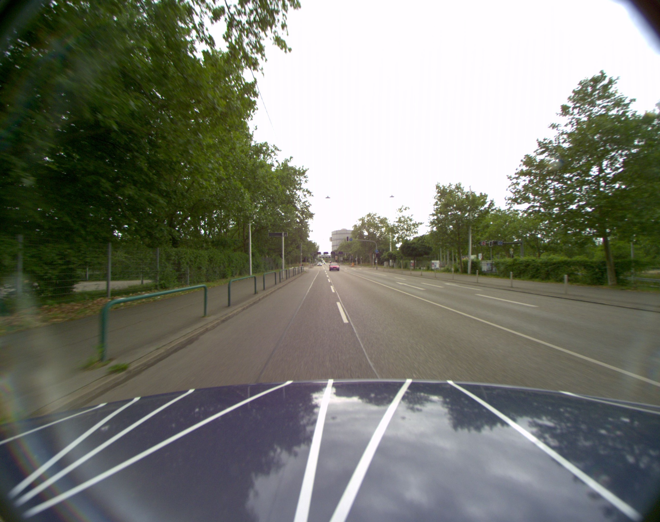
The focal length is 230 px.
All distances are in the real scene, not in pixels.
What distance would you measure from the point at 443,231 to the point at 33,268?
2671 cm

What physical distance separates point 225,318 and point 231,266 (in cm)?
1347

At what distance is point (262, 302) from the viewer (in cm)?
998

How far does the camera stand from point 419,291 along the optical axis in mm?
12632

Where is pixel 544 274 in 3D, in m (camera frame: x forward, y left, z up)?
(16.71, -15.36, -0.76)

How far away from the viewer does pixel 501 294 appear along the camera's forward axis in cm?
1214

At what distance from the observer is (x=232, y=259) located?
1888 cm

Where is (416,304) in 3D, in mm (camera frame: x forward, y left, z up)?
(8910, -3260, -1572)

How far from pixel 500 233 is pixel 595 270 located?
39.7 meters

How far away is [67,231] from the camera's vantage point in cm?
670

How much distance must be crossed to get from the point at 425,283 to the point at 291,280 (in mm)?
10715

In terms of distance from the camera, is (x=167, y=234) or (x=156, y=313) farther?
(x=167, y=234)

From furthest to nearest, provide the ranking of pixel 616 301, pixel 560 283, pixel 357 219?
pixel 357 219 > pixel 560 283 > pixel 616 301

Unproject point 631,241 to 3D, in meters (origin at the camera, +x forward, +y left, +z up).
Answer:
(12.10, -15.65, 1.16)

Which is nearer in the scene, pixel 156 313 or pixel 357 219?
pixel 156 313

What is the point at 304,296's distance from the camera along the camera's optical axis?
11.3m

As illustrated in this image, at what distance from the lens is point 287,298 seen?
10829 mm

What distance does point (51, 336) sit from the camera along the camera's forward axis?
502 centimetres

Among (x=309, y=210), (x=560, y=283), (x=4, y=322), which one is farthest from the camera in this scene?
(x=309, y=210)

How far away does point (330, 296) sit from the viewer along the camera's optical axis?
11.2m

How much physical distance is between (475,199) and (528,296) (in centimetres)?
1289

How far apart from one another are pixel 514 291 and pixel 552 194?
18.5 feet
